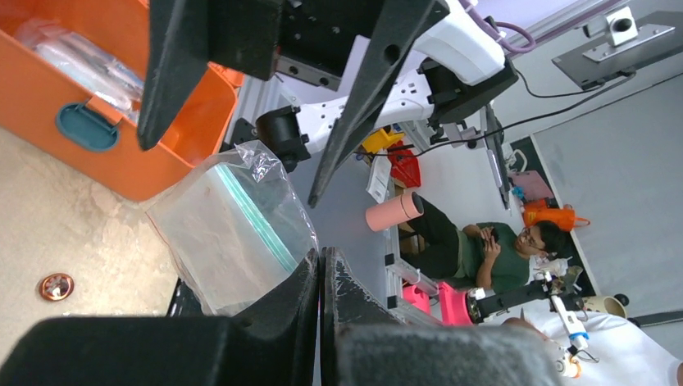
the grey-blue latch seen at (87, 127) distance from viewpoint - 31.4 centimetres
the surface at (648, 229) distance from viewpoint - 230.2 centimetres
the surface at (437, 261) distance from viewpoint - 223.9 centimetres
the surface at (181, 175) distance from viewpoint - 38.6 centimetres
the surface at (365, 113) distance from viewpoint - 19.1 centimetres
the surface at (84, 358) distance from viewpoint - 3.1 centimetres
